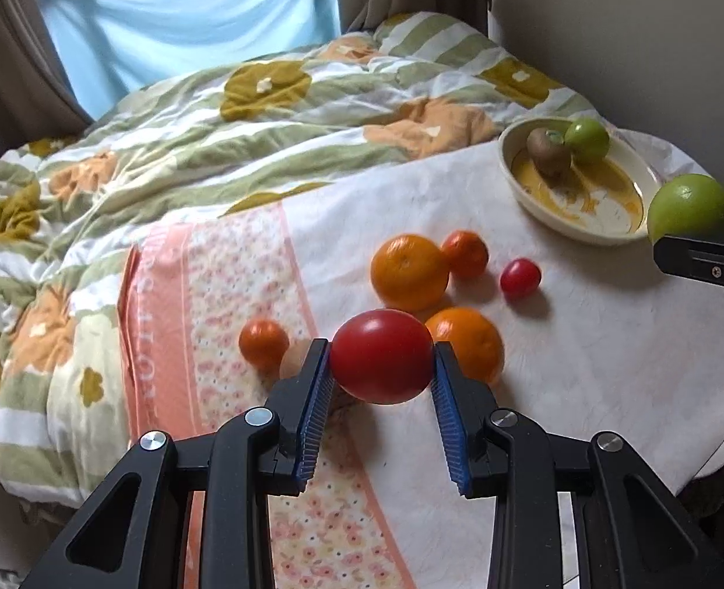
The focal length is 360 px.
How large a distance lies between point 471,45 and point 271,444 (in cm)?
114.1

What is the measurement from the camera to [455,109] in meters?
0.69

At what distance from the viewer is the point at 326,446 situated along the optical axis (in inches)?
8.95

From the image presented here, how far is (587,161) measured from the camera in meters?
0.32

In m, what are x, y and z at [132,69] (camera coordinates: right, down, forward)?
(-0.936, -0.853, 0.994)

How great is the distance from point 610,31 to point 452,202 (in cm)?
93.4

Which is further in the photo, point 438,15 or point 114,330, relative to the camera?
point 438,15

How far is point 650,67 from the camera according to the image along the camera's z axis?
563 millimetres

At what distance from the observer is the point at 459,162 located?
14.35 inches

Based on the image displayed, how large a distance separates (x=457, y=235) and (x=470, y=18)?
1376mm

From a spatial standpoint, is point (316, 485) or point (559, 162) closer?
point (316, 485)

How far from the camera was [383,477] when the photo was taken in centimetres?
21.2

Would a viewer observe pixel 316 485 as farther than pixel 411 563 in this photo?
Yes

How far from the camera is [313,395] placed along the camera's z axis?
0.303ft

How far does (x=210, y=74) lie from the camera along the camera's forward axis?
2.760ft

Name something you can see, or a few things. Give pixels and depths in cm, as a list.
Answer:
- small red tomato (520,279): 25.5 cm
- flowered quilt (210,136): 75.3 cm

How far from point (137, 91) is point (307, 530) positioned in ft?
4.32

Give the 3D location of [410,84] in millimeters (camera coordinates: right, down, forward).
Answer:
(113, -504, 752)
